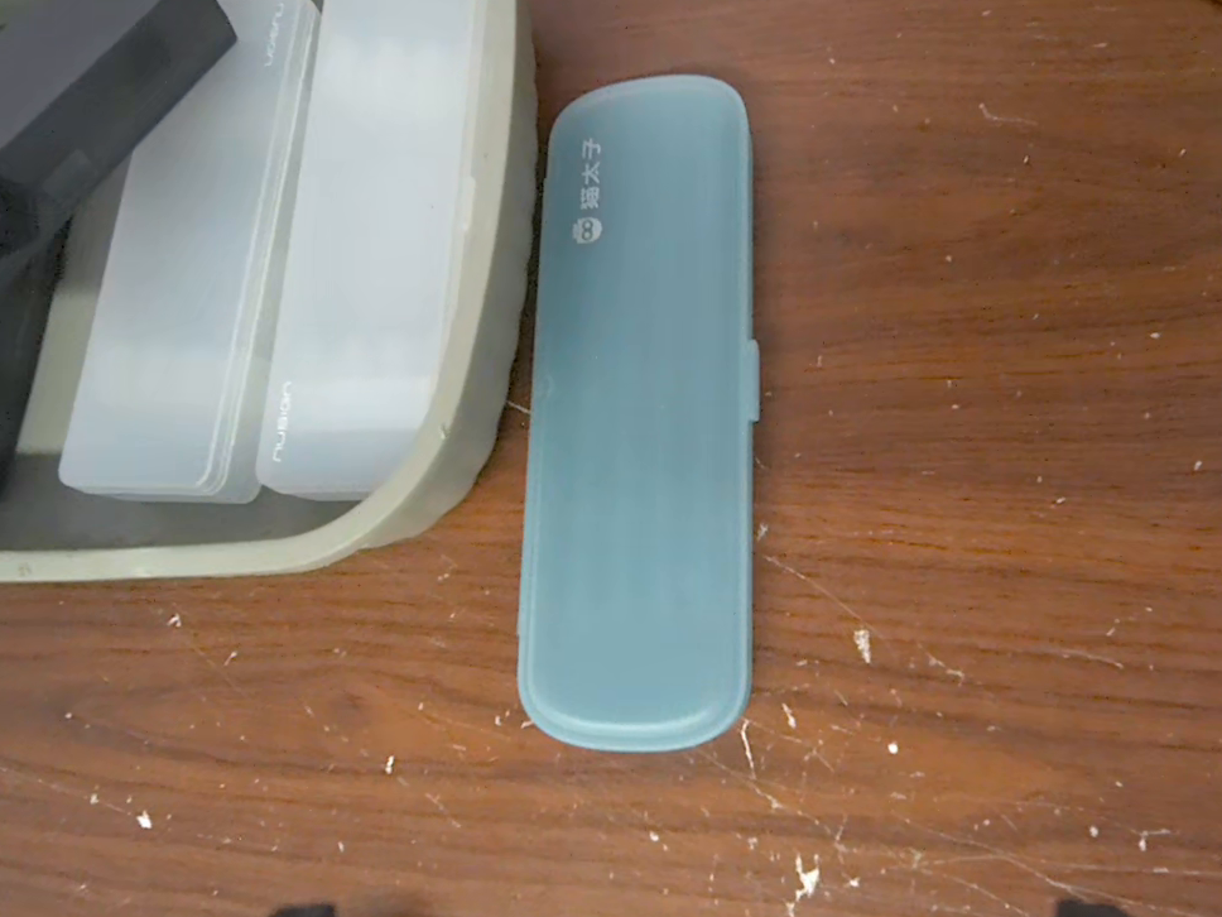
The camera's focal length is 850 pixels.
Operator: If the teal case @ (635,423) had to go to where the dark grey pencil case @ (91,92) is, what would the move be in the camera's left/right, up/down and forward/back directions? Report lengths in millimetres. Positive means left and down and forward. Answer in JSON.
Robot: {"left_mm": 209, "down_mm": -120, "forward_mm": 42}
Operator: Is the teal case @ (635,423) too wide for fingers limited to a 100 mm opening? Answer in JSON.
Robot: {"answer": false}
